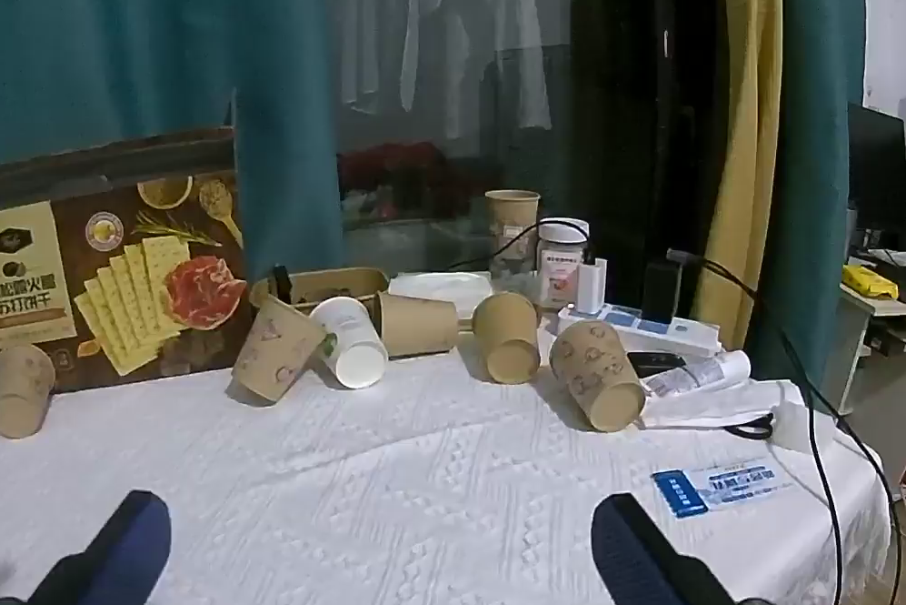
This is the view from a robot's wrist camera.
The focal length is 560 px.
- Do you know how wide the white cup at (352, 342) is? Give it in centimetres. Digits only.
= 5.8
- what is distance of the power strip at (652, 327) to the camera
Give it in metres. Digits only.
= 0.581
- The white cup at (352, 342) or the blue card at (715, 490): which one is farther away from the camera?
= white cup
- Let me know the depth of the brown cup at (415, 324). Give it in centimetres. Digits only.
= 58.6
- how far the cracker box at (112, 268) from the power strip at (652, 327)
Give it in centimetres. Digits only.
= 59.6
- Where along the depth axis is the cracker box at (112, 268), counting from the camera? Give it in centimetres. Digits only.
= 53.6
